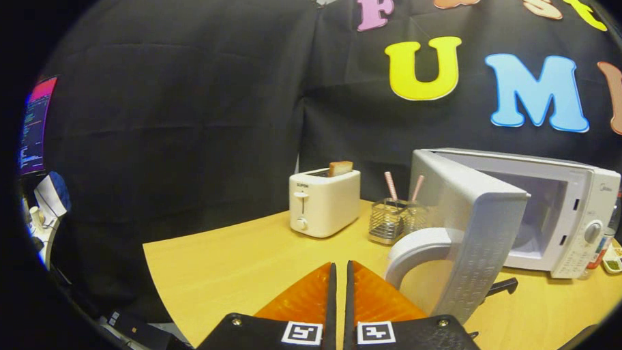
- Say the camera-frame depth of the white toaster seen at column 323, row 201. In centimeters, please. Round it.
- 49 centimeters
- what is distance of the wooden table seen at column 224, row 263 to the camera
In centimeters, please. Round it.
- 38 centimeters
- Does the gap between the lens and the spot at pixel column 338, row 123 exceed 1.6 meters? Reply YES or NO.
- NO
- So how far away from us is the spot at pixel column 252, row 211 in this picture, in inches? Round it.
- 37 inches
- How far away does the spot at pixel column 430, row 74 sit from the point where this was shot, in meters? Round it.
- 0.62 meters
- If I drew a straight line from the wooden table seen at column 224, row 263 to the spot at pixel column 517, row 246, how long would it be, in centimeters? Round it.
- 58 centimeters
